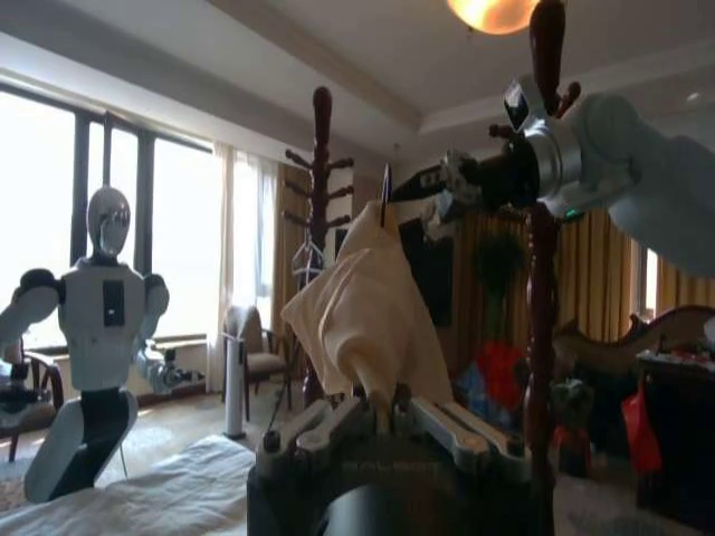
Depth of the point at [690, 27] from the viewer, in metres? Looks like 2.743 metres.
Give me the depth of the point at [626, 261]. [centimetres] The camera is 417.4 centimetres from the point at [626, 261].
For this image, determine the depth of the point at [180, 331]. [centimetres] Estimated at 441.3 centimetres.
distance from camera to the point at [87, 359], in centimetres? That's 143.0 centimetres.
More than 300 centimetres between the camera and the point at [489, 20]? No.
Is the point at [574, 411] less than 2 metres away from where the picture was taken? No.
